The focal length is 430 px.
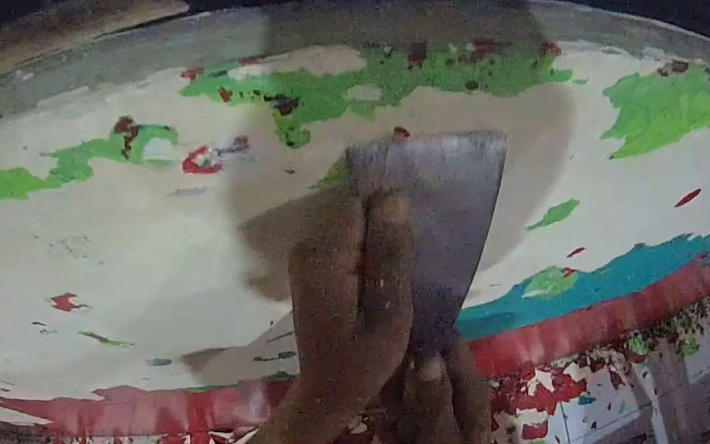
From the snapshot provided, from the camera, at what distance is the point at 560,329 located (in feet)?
4.661

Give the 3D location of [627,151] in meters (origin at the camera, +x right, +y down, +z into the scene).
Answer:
(0.177, -0.046, 0.232)

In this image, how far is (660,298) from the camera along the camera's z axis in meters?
1.479

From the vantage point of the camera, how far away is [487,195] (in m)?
0.195

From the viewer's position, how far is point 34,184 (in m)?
0.143

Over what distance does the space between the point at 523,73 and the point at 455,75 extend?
32 millimetres

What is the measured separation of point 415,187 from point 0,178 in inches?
7.22

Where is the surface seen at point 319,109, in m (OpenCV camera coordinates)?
(-0.013, -0.043, 0.157)

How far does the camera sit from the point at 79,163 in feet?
0.467

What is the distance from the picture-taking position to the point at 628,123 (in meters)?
0.205

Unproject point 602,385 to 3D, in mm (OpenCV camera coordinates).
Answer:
(974, 607, 1350)

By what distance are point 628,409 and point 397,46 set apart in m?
1.767

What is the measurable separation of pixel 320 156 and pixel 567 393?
5.055 ft

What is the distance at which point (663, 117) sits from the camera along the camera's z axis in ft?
0.677

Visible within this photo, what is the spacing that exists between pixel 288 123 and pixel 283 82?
0.021m

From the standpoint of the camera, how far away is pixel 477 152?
7.34 inches

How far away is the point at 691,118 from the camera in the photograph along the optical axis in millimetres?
211
